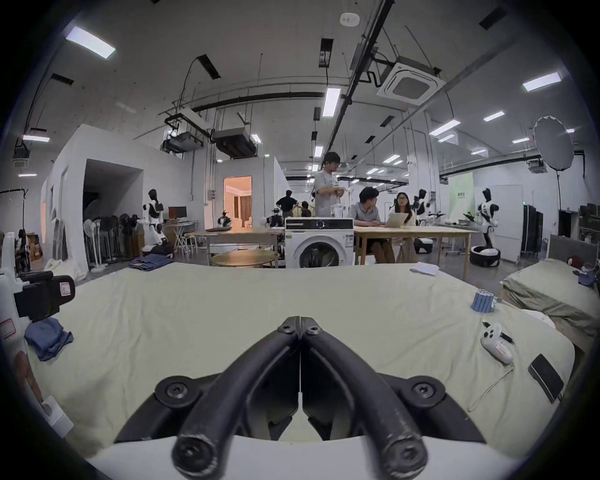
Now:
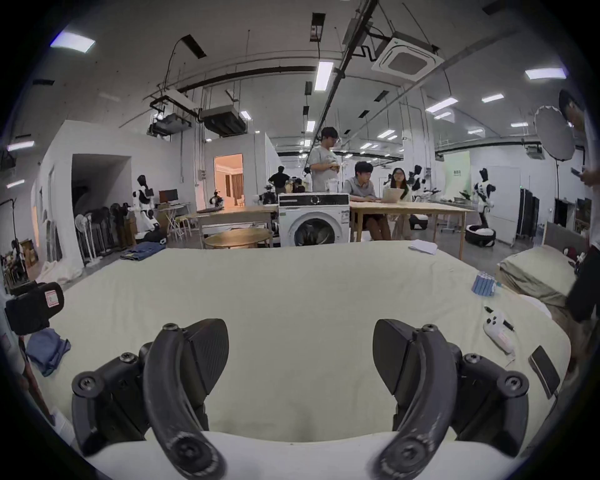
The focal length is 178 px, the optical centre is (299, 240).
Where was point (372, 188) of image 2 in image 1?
[377, 213]
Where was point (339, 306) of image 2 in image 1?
[338, 322]
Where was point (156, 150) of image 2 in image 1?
[168, 166]
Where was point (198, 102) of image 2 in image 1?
[211, 122]
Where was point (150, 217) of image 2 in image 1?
[158, 231]
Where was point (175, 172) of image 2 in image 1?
[185, 189]
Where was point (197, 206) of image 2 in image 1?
[205, 225]
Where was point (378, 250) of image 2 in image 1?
[379, 272]
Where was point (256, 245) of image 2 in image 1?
[261, 266]
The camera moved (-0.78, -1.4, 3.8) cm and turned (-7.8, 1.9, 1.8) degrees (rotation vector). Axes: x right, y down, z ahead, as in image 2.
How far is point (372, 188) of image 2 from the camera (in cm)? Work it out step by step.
Match in image 1: (377, 213)
Lens distortion: small
Without the rotation = (377, 213) rotated by (7.8, -1.9, -1.8) degrees = (371, 186)
Shift in y = 186 - 188 = -2 px, too small to triangulate
Depth by eye ≈ 217.8 cm
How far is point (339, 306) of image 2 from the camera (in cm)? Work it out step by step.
Match in image 1: (338, 322)
Lens distortion: too large to triangulate
Depth by eye ≈ 44.9 cm
